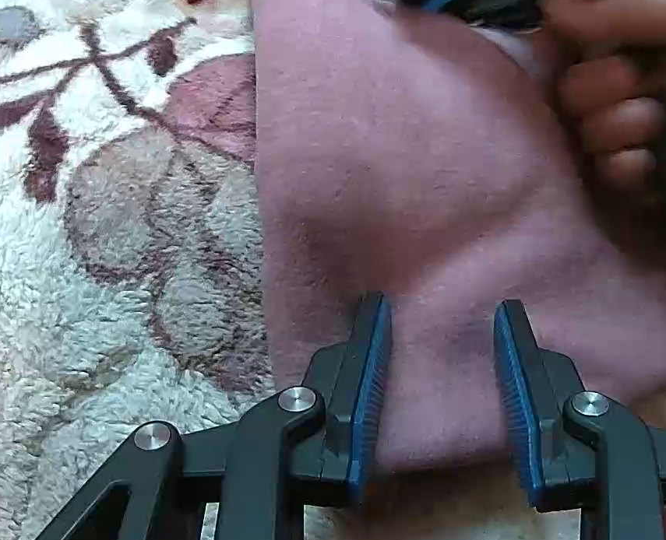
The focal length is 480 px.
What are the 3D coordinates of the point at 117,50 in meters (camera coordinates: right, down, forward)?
(-0.090, -0.081, 0.164)

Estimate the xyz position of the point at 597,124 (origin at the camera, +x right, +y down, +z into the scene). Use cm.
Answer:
(9.2, -5.0, 14.4)

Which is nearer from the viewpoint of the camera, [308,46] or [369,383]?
[369,383]

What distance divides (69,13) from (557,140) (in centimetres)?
20.7

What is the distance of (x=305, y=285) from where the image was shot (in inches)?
4.94

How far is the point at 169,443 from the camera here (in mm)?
79

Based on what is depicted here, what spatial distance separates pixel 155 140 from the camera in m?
0.147

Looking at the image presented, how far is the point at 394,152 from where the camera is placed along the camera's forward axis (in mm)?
136

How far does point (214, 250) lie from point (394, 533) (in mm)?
94

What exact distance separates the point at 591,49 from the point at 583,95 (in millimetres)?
19

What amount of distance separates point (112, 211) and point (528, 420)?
0.121m

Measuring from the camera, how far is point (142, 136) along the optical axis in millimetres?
148

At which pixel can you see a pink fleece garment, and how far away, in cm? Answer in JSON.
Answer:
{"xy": [429, 173], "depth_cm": 13.7}

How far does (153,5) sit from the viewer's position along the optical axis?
18.1 cm

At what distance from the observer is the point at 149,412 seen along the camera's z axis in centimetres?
11.2

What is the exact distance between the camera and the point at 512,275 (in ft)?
0.450

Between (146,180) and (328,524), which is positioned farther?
(146,180)
